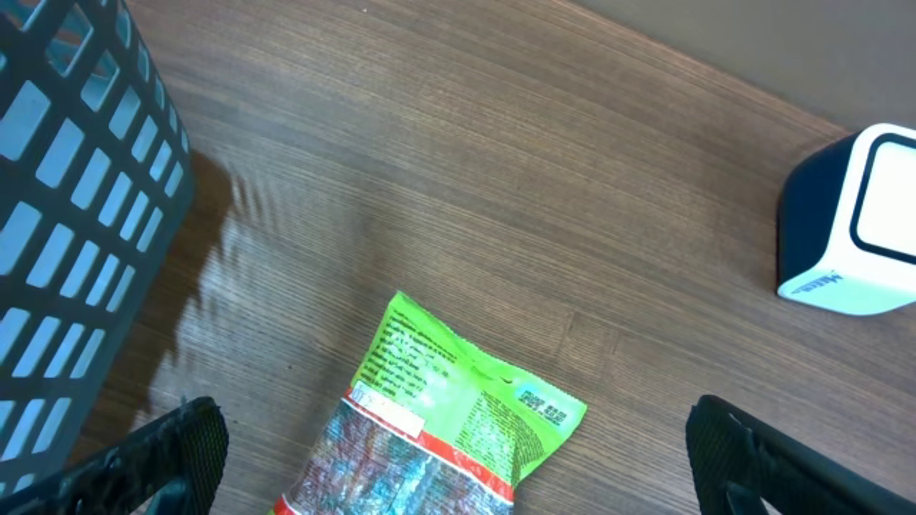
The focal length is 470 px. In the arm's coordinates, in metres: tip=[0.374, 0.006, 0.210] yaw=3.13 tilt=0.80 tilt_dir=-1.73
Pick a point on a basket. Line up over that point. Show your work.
Basket: at (72, 215)
Where the gripper would land: (409, 420)
Offset right in the picture ≈ -0.150 m
Offset up in the picture ≈ 0.081 m
Picture right, in the arm's axes = (cos(yaw), sin(yaw)) = (cos(3.13), sin(3.13)) = (-1.000, 0.012)
Picture up, in the arm's axes = (-sin(yaw), cos(yaw)) = (-0.012, -1.000)
Move = offset right * picture right + offset up * picture up = -0.150 * (-1.000, 0.012) + 0.081 * (-0.012, -1.000) = (0.149, -0.083) m
New position = tip + move = (0.374, 0.006) + (0.149, -0.083) = (0.523, -0.077) m
Distance to move = sqrt(0.149^2 + (-0.083)^2) = 0.171 m
Already lined up (within 0.02 m)? 0.171 >= 0.02, so no
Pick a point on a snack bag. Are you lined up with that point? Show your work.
Snack bag: at (445, 428)
Where the gripper would land: (409, 420)
Offset right in the picture ≈ 0.021 m
Offset up in the picture ≈ -0.004 m
Picture right, in the arm's axes = (cos(yaw), sin(yaw)) = (cos(3.13), sin(3.13)) = (-1.000, 0.012)
Picture up, in the arm's axes = (-sin(yaw), cos(yaw)) = (-0.012, -1.000)
Move = offset right * picture right + offset up * picture up = 0.021 * (-1.000, 0.012) + (-0.004) * (-0.012, -1.000) = (-0.021, 0.004) m
New position = tip + move = (0.374, 0.006) + (-0.021, 0.004) = (0.353, 0.010) m
Distance to move = sqrt((-0.021)^2 + 0.004^2) = 0.021 m
Lined up (within 0.02 m)? 0.021 >= 0.02, so no
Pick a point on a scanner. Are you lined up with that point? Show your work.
Scanner: at (852, 222)
Where the gripper would land: (409, 420)
Offset right in the picture ≈ 0.302 m
Offset up in the picture ≈ 0.133 m
Picture right, in the arm's axes = (cos(yaw), sin(yaw)) = (cos(3.13), sin(3.13)) = (-1.000, 0.012)
Picture up, in the arm's axes = (-sin(yaw), cos(yaw)) = (-0.012, -1.000)
Move = offset right * picture right + offset up * picture up = 0.302 * (-1.000, 0.012) + 0.133 * (-0.012, -1.000) = (-0.304, -0.129) m
New position = tip + move = (0.374, 0.006) + (-0.304, -0.129) = (0.070, -0.123) m
Distance to move = sqrt((-0.304)^2 + (-0.129)^2) = 0.330 m
Lined up (within 0.02 m)? 0.330 >= 0.02, so no
